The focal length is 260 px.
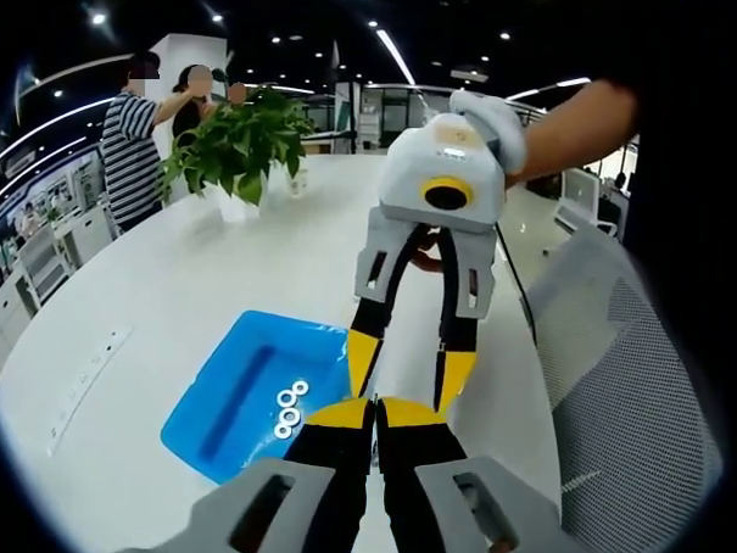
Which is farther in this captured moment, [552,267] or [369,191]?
[369,191]

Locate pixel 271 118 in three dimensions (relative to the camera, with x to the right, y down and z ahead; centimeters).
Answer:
(-21.6, -34.9, 46.4)

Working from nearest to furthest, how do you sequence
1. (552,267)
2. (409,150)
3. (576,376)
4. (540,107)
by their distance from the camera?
1. (409,150)
2. (576,376)
3. (552,267)
4. (540,107)

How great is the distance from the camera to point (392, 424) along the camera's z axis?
0.08 meters

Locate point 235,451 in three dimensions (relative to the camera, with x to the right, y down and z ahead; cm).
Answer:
(-11.9, 15.4, 16.8)

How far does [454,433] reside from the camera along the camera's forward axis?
0.19 meters

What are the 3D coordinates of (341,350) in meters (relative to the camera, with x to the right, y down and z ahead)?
(-0.026, 0.070, 0.238)

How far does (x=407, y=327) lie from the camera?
1.017 ft

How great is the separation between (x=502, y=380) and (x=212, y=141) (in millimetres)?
651

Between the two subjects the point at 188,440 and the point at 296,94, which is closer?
the point at 188,440

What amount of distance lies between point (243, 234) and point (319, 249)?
21.3 centimetres

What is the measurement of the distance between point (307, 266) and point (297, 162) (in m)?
0.31

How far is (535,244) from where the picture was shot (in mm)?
2337

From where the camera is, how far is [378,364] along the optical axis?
0.26 m

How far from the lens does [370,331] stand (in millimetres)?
165

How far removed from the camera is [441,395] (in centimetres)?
15.0

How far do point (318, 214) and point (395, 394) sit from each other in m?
0.49

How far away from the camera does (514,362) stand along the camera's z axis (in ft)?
0.84

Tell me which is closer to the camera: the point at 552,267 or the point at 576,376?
the point at 576,376

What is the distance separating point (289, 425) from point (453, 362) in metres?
0.15

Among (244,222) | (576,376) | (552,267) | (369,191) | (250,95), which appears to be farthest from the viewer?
(369,191)

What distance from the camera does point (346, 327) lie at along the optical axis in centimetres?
30.9

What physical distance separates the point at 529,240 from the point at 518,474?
2849 mm
